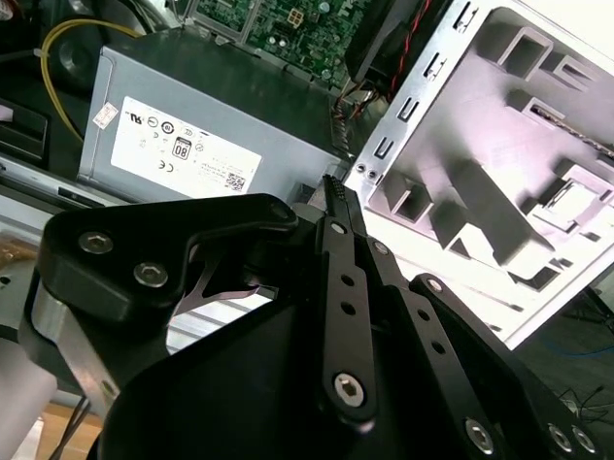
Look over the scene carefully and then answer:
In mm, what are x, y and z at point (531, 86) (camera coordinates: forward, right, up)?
(332, 196, 125)

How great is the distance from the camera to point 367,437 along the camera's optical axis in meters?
0.07

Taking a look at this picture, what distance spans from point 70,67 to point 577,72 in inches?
16.82

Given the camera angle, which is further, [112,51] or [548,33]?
[548,33]

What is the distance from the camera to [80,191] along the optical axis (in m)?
0.22

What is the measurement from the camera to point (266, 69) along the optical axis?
30.4 cm

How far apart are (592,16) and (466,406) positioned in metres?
0.36

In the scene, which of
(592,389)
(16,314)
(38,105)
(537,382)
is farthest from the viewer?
(592,389)

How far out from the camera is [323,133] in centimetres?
23.5

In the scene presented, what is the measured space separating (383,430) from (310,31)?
1.004 feet

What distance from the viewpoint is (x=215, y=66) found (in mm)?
244

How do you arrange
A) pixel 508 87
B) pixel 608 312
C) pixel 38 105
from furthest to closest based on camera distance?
1. pixel 608 312
2. pixel 508 87
3. pixel 38 105

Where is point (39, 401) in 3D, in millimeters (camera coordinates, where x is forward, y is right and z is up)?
(396, -278, -178)

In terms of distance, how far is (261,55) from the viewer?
0.32m

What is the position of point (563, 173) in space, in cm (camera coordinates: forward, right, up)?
(36.4, 24.5, 5.4)

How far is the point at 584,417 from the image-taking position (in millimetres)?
2049

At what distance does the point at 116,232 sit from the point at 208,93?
13.7 centimetres

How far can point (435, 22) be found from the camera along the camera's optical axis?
171 mm

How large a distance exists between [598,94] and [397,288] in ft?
1.16

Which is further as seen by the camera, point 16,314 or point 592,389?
point 592,389

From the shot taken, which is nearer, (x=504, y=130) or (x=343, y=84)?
(x=343, y=84)

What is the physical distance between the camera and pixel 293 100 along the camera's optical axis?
26.6 cm

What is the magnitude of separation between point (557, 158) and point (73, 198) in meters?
0.41
